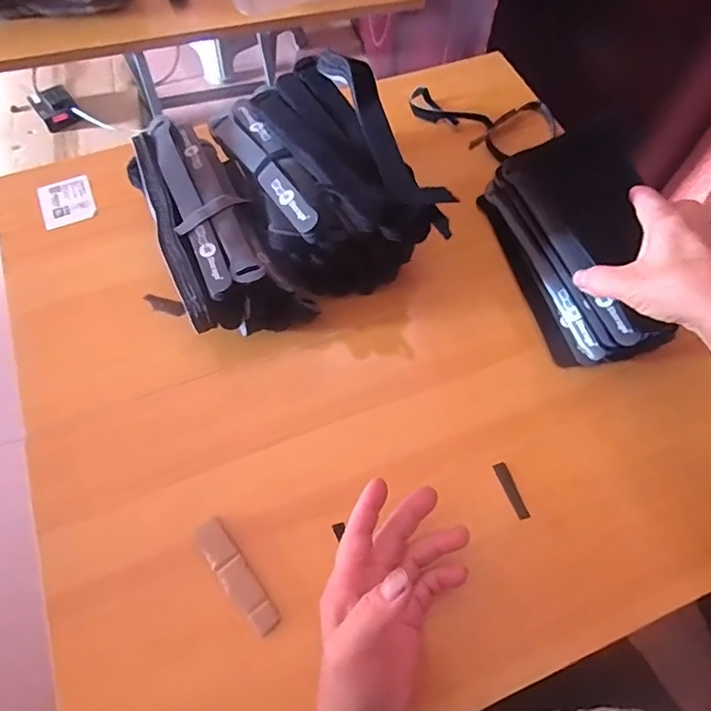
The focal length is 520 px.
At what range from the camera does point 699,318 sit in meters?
0.328

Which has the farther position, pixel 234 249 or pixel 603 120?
pixel 603 120

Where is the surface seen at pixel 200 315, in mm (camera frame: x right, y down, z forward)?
(-122, -31, 409)

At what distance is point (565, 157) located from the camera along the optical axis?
1.279m

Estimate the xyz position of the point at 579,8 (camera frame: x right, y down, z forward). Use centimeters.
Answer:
(47.0, -72.8, 109.1)

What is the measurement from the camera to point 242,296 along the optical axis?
413 millimetres

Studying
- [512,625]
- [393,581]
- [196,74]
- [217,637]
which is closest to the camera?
[393,581]

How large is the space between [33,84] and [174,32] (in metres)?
0.539

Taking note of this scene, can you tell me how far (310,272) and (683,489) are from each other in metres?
0.392

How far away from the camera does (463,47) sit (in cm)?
81.2

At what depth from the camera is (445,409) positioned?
0.570 meters

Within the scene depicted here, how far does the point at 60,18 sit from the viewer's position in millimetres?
653

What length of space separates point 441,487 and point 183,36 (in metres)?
0.668

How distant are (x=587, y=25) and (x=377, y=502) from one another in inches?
47.00

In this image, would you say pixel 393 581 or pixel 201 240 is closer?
pixel 393 581

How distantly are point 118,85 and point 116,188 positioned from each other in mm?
683

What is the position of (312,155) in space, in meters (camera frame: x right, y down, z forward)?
(-0.034, -0.159, 0.412)

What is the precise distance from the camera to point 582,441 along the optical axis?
0.530 metres

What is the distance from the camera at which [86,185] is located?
0.532 m

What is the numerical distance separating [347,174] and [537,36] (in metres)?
1.060

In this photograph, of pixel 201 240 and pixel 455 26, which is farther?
pixel 455 26

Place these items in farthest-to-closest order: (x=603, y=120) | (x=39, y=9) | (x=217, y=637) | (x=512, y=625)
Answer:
(x=603, y=120) → (x=39, y=9) → (x=512, y=625) → (x=217, y=637)

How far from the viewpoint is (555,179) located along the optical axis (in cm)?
130.8
